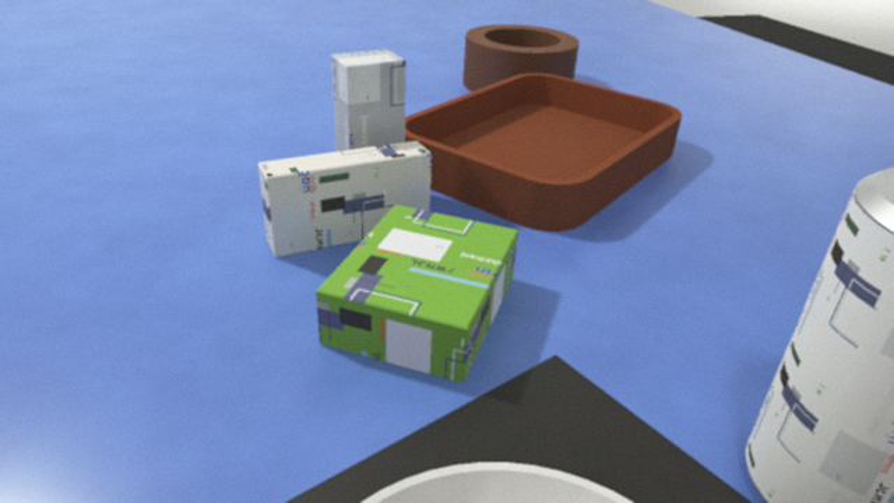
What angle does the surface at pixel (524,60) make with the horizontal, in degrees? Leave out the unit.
90

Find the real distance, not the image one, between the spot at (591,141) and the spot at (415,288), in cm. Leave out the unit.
29

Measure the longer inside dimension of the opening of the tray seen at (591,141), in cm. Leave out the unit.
19

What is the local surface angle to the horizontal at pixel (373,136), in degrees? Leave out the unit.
90

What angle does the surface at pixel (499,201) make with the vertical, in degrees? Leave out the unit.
0

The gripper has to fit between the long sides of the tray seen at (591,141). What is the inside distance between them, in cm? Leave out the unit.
14

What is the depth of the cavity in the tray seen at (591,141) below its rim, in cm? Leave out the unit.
3

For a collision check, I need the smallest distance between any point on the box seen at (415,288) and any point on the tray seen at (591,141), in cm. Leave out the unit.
6

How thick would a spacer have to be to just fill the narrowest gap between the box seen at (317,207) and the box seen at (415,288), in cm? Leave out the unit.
2

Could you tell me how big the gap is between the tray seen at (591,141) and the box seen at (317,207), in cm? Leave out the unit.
3

